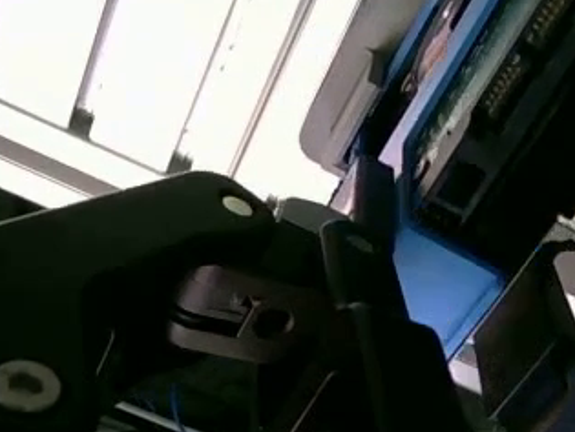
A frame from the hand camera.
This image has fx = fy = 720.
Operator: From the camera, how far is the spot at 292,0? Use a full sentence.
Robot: In camera coordinates, the spot at 292,0 has a depth of 26.1 cm.
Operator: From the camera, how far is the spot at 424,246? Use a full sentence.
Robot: In camera coordinates, the spot at 424,246 has a depth of 12.4 cm.
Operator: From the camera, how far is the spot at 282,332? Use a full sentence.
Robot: In camera coordinates, the spot at 282,332 has a depth of 10.5 cm.
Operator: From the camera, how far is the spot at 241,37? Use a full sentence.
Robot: In camera coordinates, the spot at 241,37 has a depth of 26.9 cm.
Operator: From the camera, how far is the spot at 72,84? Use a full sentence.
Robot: In camera coordinates, the spot at 72,84 has a depth of 28.6 cm.
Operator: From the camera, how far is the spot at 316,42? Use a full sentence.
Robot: In camera coordinates, the spot at 316,42 has a depth of 26.6 cm.
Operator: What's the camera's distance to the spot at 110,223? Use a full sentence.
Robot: From where the picture was taken, the spot at 110,223 is about 9.5 cm away.
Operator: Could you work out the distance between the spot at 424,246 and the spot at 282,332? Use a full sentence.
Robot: The estimated distance from the spot at 282,332 to the spot at 424,246 is 3.3 cm.
